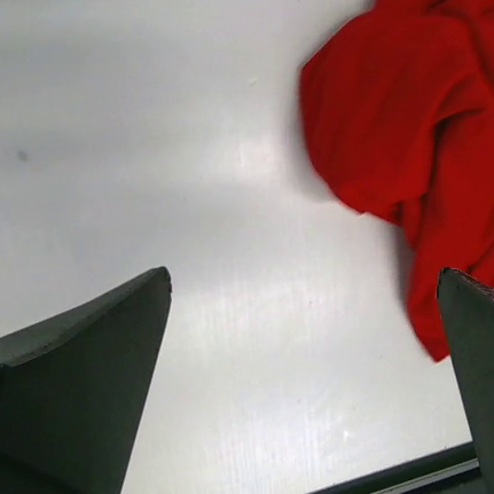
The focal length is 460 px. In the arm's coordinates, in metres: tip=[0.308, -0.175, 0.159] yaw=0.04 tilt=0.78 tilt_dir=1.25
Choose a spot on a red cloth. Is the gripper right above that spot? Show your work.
Red cloth: at (481, 116)
Where the gripper would land: (221, 215)
Gap right in the picture ≈ 0.151 m
Gap up in the picture ≈ 0.061 m
Picture right, in the arm's axes = (cos(yaw), sin(yaw)) = (cos(0.04), sin(0.04)) = (0.999, 0.040)
Picture up, in the arm's axes = (-sin(yaw), cos(yaw)) = (-0.040, 0.999)
Move = gap right × picture right + gap up × picture up = 0.151 × (0.999, 0.040) + 0.061 × (-0.040, 0.999) = (0.148, 0.067) m
Goal = tip + move = (0.308, -0.175) + (0.148, 0.067) = (0.456, -0.108) m
Length of the move = √(0.148² + 0.067²) = 0.162 m
Lined up (within 0.02 m)? 0.162 ≥ 0.02, so no
